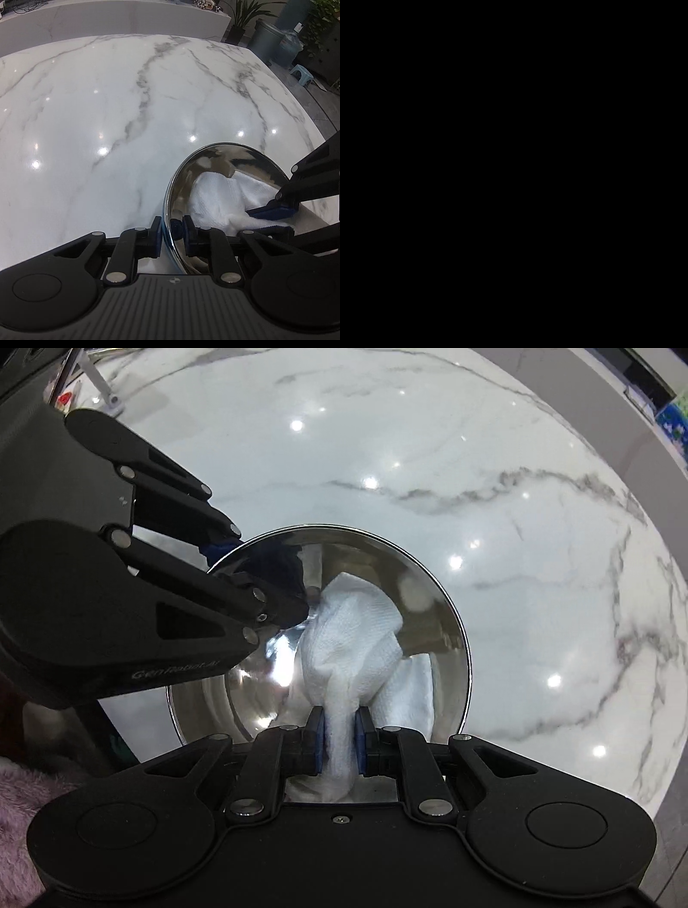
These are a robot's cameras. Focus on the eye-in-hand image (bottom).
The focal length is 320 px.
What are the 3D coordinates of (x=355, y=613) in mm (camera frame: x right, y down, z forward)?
(6, -11, 150)

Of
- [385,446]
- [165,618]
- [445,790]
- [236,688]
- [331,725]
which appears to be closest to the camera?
[445,790]

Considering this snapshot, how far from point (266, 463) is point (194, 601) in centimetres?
18.2

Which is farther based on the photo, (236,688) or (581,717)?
(581,717)

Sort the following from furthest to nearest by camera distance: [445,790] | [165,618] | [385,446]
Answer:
[385,446], [165,618], [445,790]

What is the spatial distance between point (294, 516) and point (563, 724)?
0.878 ft

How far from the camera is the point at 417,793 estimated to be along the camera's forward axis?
0.201ft

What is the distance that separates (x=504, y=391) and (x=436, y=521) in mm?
269

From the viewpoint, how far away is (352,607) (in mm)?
151

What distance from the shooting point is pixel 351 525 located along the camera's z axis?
8.84 inches

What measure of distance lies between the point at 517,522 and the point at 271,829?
0.286 m

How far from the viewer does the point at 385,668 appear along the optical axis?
14.4 cm

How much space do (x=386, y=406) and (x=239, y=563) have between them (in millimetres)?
241

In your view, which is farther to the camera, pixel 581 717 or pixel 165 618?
pixel 581 717

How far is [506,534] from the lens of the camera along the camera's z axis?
23.6 centimetres

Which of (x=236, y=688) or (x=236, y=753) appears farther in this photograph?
(x=236, y=688)

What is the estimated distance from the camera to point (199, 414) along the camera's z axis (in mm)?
237

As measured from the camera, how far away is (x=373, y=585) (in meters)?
0.152

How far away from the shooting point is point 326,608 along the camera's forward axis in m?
0.153

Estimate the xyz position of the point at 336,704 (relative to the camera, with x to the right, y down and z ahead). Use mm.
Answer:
(-3, 29, 139)

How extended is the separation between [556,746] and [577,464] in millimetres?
325

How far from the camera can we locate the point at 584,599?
23.3 centimetres

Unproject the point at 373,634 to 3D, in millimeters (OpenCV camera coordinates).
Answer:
(14, -2, 148)
